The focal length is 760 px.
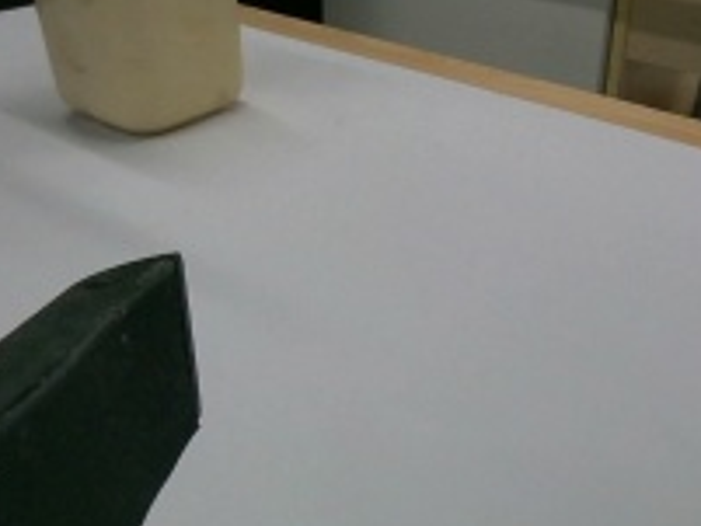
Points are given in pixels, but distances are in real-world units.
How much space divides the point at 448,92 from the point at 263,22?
0.264 metres

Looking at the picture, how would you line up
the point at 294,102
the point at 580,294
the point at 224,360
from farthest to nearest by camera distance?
the point at 294,102, the point at 580,294, the point at 224,360

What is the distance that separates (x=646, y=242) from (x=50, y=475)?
286 mm

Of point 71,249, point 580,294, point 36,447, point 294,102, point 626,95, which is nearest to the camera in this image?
point 36,447

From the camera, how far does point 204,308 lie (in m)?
0.288

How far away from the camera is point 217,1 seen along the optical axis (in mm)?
413

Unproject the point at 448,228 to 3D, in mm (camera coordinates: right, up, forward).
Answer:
(43, 15, 329)

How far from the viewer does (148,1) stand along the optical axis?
15.09 inches

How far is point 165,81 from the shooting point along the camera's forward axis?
1.336 ft

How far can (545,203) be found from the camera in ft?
1.133

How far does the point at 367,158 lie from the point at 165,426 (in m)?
0.312

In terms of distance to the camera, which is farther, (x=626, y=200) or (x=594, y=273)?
(x=626, y=200)

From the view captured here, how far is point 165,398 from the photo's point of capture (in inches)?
3.61

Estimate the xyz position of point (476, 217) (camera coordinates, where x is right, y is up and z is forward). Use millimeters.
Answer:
(57, 20, 335)

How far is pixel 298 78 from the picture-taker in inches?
19.59

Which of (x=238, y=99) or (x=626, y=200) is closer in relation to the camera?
(x=626, y=200)

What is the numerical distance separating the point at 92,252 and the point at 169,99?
0.397 feet

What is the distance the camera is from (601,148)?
1.295ft

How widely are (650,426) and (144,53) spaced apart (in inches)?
11.89

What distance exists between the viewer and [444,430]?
0.228 meters

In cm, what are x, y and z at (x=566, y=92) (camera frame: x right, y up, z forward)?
(15.6, 12.4, 52.8)

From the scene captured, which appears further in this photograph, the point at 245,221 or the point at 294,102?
the point at 294,102

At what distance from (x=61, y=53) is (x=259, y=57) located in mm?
149
